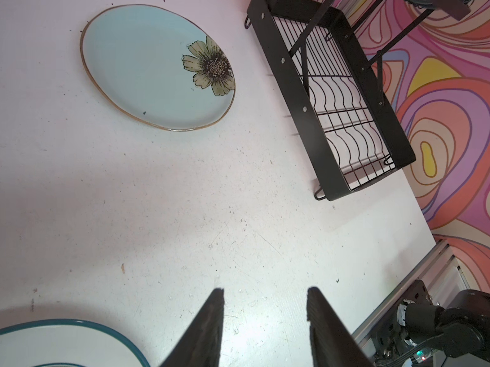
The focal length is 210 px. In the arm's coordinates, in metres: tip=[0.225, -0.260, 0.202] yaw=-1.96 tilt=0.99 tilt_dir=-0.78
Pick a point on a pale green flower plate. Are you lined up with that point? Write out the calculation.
Pale green flower plate: at (157, 67)
Spot straight below the gripper: (185, 288)
Offset right in the image: about -0.083 m
Offset up in the image: about 0.281 m
Image right, in the arm's axes = (cos(yaw), sin(yaw)) = (cos(-1.96), sin(-1.96)) = (-0.379, -0.925)
Image up, in the arm's axes = (-sin(yaw), cos(yaw)) = (0.925, -0.379)
Move = offset right * image right + offset up * image up = -0.083 * (-0.379, -0.925) + 0.281 * (0.925, -0.379) = (0.291, -0.030) m
Goal = tip + move = (0.225, -0.260) + (0.291, -0.030) = (0.516, -0.290) m
Length of the move = sqrt(0.291^2 + (-0.030)^2) = 0.293 m
Lined up (within 0.02 m)? 0.293 >= 0.02, so no
